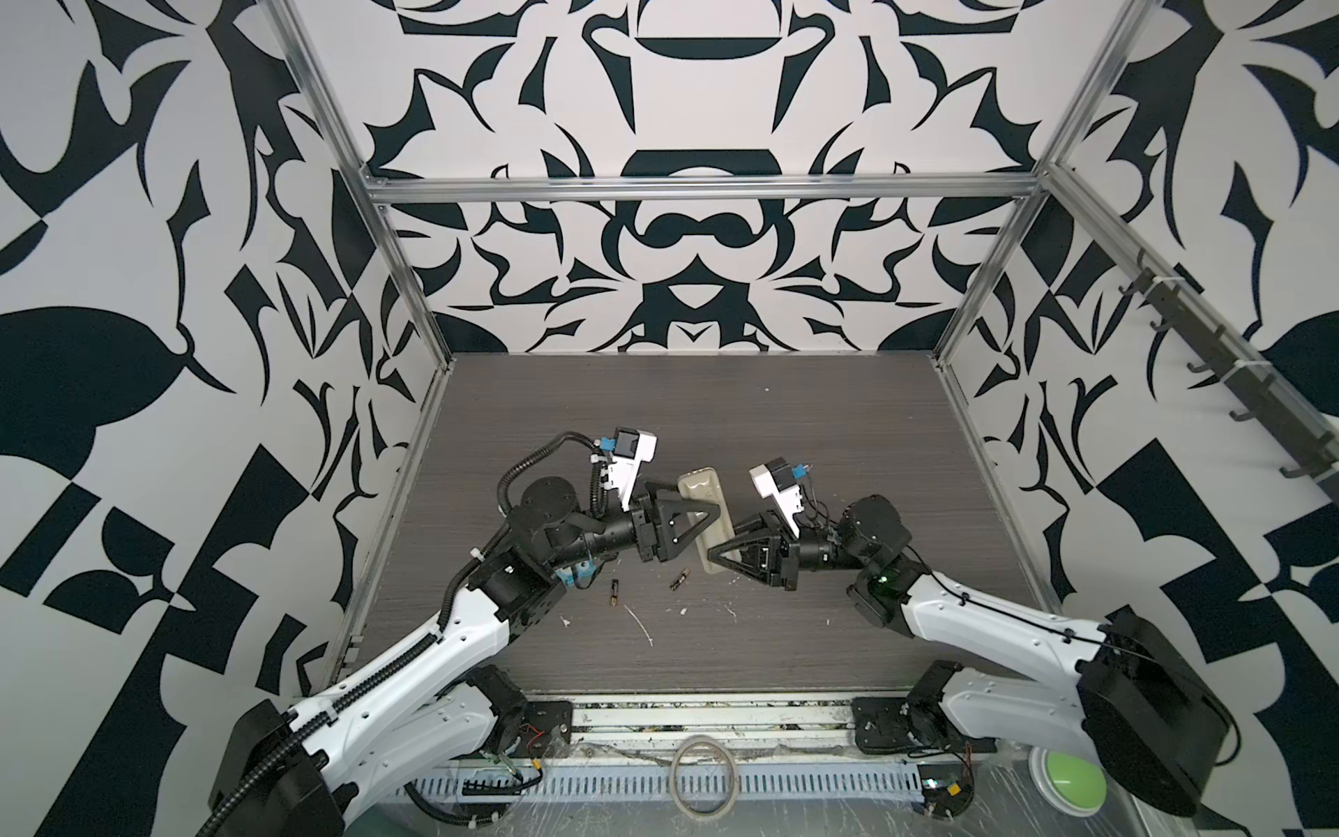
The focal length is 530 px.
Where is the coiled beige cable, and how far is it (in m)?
(704, 737), 0.768 m
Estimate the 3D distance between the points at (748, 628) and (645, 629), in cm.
16.6
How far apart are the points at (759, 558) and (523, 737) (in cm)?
43.2
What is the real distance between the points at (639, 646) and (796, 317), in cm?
77.1
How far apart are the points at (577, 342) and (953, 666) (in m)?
0.95
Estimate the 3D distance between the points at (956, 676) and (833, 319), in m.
0.77
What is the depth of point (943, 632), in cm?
56.9
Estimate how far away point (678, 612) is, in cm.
86.3
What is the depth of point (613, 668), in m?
0.81
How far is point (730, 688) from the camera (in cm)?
79.8
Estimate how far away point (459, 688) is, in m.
0.64
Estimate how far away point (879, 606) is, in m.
0.62
